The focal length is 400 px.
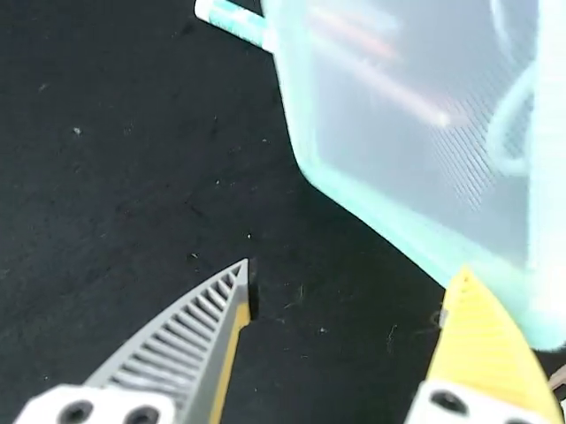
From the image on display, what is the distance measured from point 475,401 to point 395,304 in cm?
19.3

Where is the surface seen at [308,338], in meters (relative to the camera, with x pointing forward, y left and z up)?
(0.255, -0.022, -0.084)

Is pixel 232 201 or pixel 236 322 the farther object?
pixel 232 201

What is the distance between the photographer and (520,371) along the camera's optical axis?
8.0cm

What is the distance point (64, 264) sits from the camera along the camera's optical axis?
275 mm

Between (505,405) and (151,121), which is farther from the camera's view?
(151,121)

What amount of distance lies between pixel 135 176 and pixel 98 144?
0.039 meters

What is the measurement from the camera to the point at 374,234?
0.270m

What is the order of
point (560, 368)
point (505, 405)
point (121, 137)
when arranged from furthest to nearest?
point (121, 137)
point (560, 368)
point (505, 405)

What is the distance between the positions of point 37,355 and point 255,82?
0.240 m

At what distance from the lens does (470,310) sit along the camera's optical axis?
0.101 metres

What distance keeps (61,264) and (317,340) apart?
0.587 feet

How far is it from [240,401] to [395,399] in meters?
0.094

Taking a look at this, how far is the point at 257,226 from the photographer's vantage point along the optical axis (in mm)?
275

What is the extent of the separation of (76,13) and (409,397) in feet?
1.234

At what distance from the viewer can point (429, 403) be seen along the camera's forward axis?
0.233 feet

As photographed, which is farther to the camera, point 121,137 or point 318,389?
point 121,137

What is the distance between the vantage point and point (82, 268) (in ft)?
0.898

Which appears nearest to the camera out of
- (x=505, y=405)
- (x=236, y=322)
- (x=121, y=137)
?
(x=505, y=405)

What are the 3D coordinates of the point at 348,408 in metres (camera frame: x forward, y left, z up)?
(0.243, -0.045, -0.122)

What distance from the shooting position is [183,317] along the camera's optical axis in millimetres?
101

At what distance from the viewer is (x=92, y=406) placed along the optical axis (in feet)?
0.238

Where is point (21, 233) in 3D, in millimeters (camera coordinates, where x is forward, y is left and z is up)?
(283, 177, -19)
